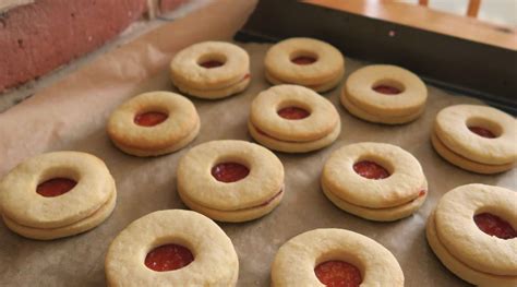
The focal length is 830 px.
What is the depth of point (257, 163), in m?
0.465
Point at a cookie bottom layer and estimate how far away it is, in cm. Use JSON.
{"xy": [235, 213], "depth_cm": 44.4}
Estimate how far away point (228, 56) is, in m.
0.555
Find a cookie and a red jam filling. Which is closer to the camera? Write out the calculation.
Cookie: at (230, 180), depth: about 47.0 cm
Red jam filling: at (168, 258), depth: about 42.2 cm
Comparison: 42.2 < 47.0
Closer to the camera: red jam filling
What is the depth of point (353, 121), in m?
0.524
